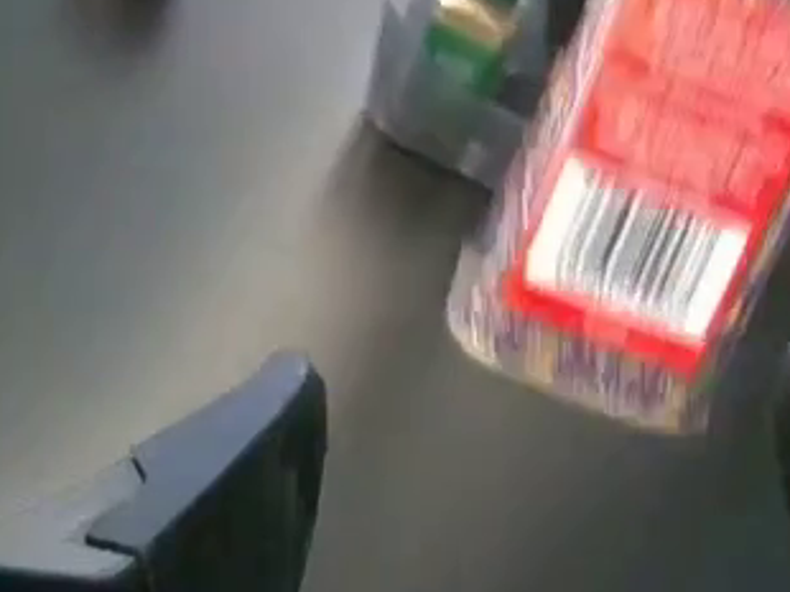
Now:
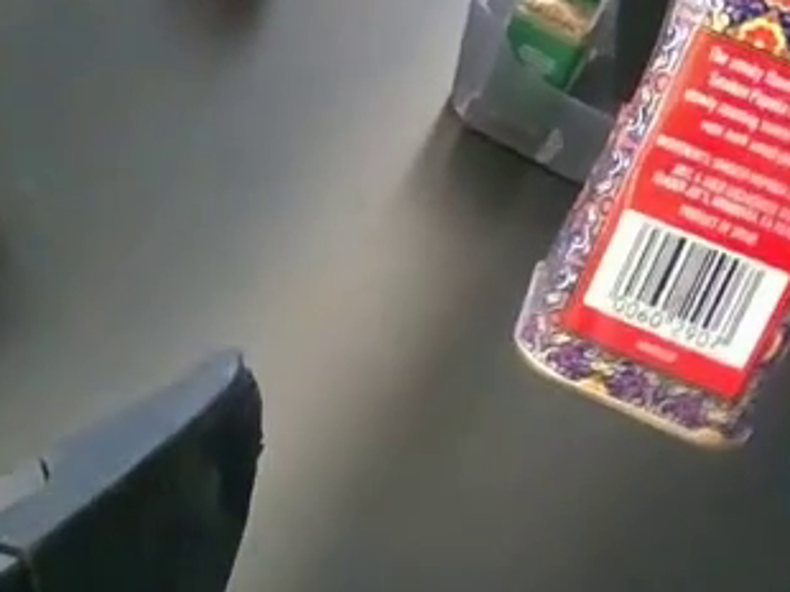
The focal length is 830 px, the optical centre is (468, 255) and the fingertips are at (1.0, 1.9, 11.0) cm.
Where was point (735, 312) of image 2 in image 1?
[689, 280]
